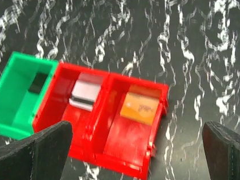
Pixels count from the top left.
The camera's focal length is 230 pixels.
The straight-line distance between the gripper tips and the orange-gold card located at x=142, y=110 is 33.7 cm.
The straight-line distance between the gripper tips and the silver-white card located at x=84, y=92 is 39.3 cm.
